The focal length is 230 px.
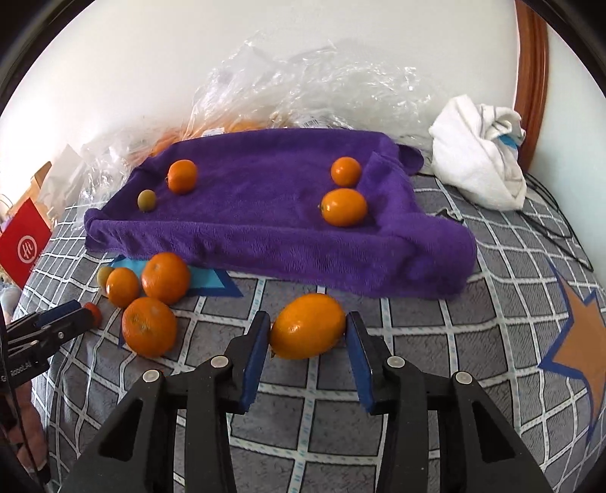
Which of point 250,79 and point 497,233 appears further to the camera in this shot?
point 250,79

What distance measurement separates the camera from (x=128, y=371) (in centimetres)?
11.2

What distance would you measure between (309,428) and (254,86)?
458 mm

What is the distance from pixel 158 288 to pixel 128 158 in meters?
0.322

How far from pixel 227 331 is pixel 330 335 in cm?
7.2

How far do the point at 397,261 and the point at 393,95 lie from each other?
0.311m

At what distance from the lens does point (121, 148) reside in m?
0.297

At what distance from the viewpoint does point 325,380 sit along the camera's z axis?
0.115 m

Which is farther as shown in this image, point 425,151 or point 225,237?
point 425,151

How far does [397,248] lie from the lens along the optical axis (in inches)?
5.12

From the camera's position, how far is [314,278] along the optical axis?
15.5 centimetres

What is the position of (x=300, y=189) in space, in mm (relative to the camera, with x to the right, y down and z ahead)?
(-7, -69, 228)

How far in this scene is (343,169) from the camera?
21.4 centimetres

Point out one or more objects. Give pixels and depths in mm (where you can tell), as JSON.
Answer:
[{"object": "red box", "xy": [22, 242]}, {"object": "purple towel-covered tray", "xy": [264, 227], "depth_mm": 146}, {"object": "white cloth", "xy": [481, 159], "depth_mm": 173}]

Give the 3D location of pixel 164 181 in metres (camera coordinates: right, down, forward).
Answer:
(-0.209, -0.113, 0.281)

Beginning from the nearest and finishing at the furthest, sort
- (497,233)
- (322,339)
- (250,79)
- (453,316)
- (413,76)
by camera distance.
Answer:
1. (322,339)
2. (453,316)
3. (497,233)
4. (413,76)
5. (250,79)

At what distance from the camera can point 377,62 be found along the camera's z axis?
0.253m

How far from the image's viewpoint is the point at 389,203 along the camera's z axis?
17.4cm
